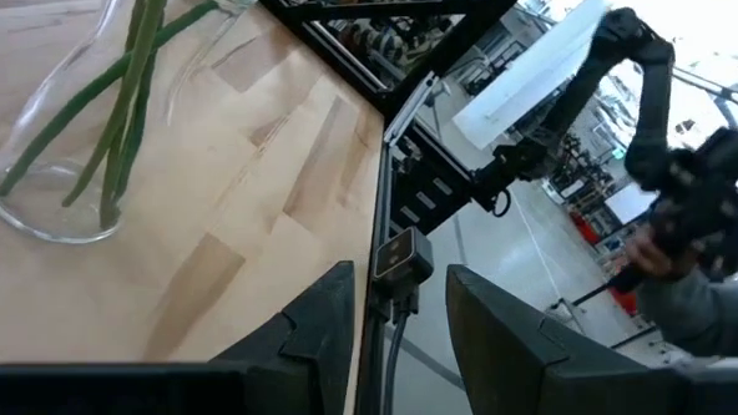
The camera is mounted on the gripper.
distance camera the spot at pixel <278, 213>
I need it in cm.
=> 32.4
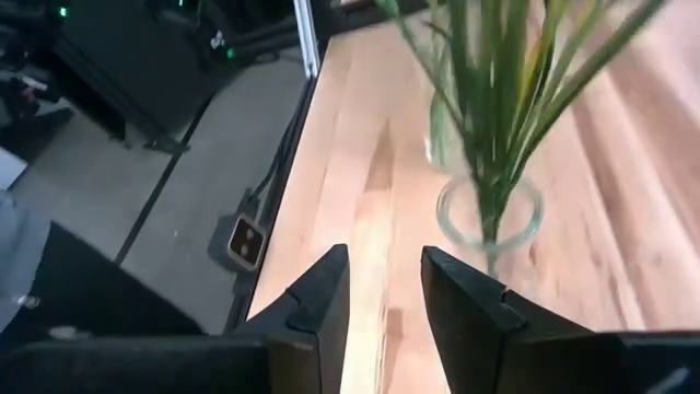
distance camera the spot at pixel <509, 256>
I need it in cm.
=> 29.2
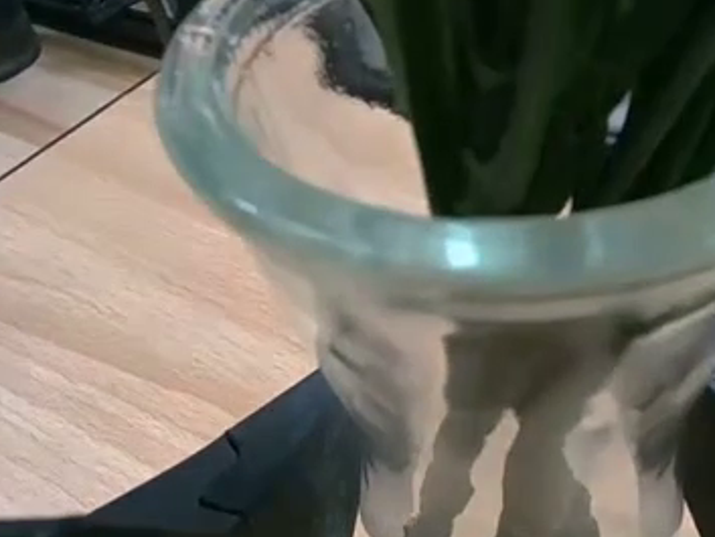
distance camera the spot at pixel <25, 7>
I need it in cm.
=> 49.7
